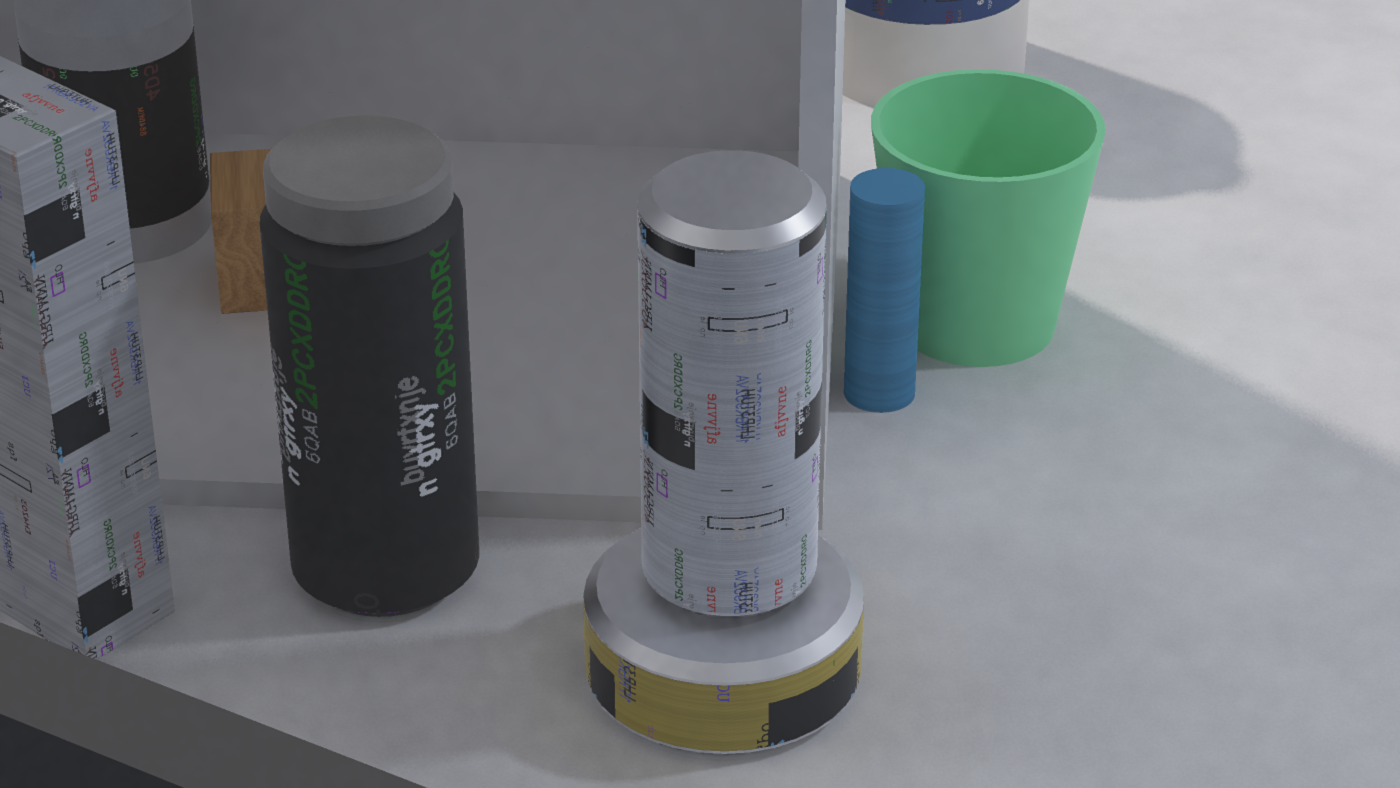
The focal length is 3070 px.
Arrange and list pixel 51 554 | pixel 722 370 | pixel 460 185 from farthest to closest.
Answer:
1. pixel 460 185
2. pixel 51 554
3. pixel 722 370

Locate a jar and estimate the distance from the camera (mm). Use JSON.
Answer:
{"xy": [371, 363], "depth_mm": 911}

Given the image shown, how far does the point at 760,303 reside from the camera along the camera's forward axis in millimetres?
849

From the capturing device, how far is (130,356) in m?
0.91

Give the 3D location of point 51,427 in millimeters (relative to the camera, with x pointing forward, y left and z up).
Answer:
(901, 190, -10)

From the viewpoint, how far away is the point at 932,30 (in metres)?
1.23

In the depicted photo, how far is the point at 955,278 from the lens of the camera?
3.500ft

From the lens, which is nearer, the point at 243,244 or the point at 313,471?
the point at 313,471

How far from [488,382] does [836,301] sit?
14.2 centimetres

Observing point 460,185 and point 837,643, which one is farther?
point 460,185

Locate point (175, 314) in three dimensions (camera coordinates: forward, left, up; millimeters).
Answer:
(1101, 188, 29)

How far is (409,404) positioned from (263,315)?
7.61 inches

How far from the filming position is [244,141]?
1.21 m

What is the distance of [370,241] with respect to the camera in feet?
2.92

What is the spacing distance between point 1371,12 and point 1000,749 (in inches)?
20.84

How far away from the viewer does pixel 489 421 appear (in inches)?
41.12

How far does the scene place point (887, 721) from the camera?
92.8 cm

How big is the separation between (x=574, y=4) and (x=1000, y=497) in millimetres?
278
